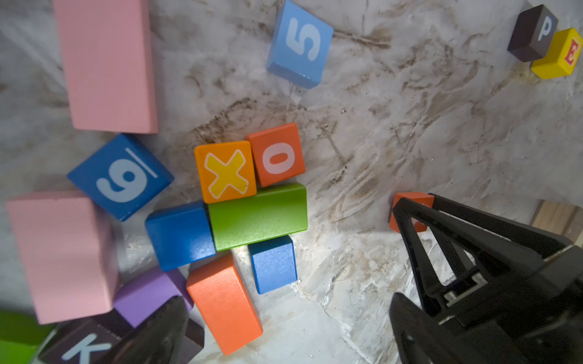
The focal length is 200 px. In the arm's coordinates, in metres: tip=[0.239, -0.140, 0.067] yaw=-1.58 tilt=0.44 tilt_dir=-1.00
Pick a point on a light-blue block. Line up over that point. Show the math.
Light-blue block: at (272, 253)
Going straight down, the gripper lands at: (264, 258)
Offset right in the picture ≈ 0.005 m
Offset up in the picture ≈ 0.002 m
Picture right, in the arm's axes = (cos(yaw), sin(yaw)) = (cos(-1.58), sin(-1.58)) = (-0.009, -1.000)
Picture up, in the arm's axes = (-sin(yaw), cos(yaw)) = (1.000, -0.009)
Move = offset right × picture right + offset up × picture up = 0.005 × (-0.009, -1.000) + 0.002 × (1.000, -0.009) = (0.002, -0.005) m
Target = tip + move = (0.239, -0.140) + (0.002, -0.005) = (0.241, -0.145) m
Distance to move = √(0.002² + (-0.005)²) = 0.005 m
Already lined up (within 0.02 m)? 0.005 < 0.02, so yes
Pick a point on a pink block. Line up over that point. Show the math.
Pink block: at (61, 229)
Going straight down, the gripper lands at: (264, 258)
Offset right in the picture ≈ -0.093 m
Offset up in the picture ≈ 0.033 m
Picture right, in the arm's axes = (cos(yaw), sin(yaw)) = (cos(-1.58), sin(-1.58)) = (-0.009, -1.000)
Picture up, in the arm's axes = (-sin(yaw), cos(yaw)) = (1.000, -0.009)
Move = offset right × picture right + offset up × picture up = -0.093 × (-0.009, -1.000) + 0.033 × (1.000, -0.009) = (0.034, 0.093) m
Target = tip + move = (0.239, -0.140) + (0.034, 0.093) = (0.273, -0.047) m
Distance to move = √(0.034² + 0.093²) = 0.099 m
Already lined up (within 0.02 m)? 0.099 ≥ 0.02, so no
